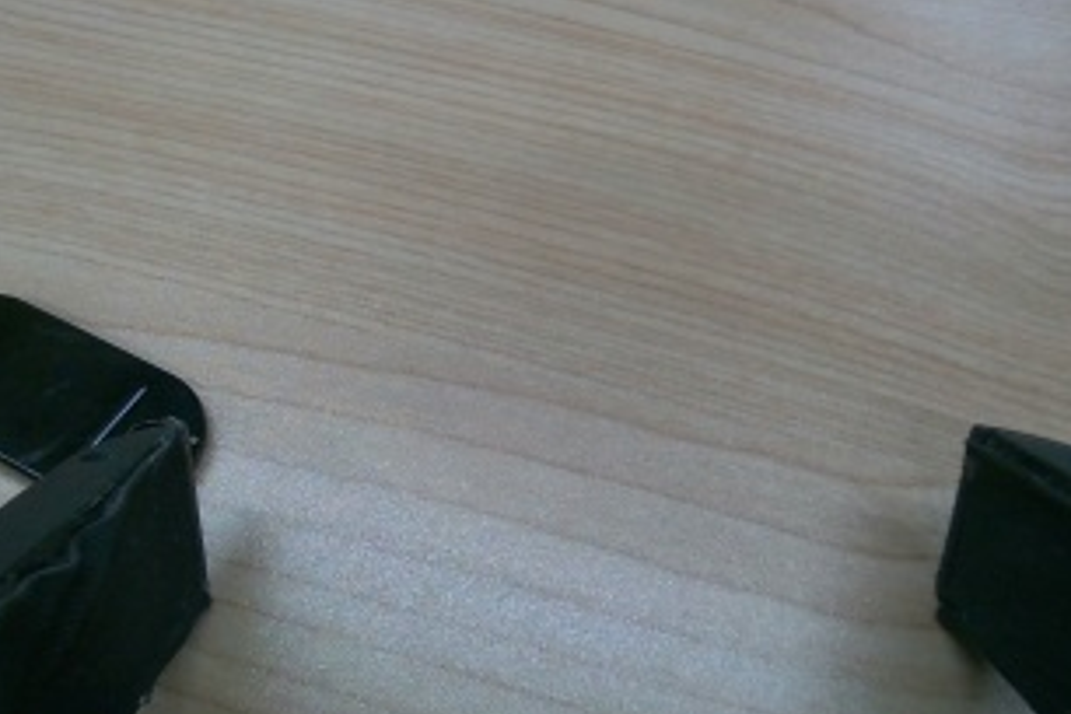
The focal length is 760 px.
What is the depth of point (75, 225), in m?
0.121
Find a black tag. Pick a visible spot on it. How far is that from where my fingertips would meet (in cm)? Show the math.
Where the fingertips would meet: pixel (563, 446), depth ~ 11.2 cm
Black tag: pixel (26, 383), depth ~ 10.4 cm
Ahead = object depth - fingertip depth = 10.4 - 11.2 = -0.8 cm
Right of the fingertips ~ -7.4 cm
Down from the fingertips ~ -0.9 cm
Distance = sqrt(ahead**2 + right**2 + down**2) = sqrt((-0.8)**2 + (-7.4)**2 + (-0.9)**2) = 7.5 cm
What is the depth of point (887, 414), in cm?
10.6
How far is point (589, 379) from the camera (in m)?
0.109
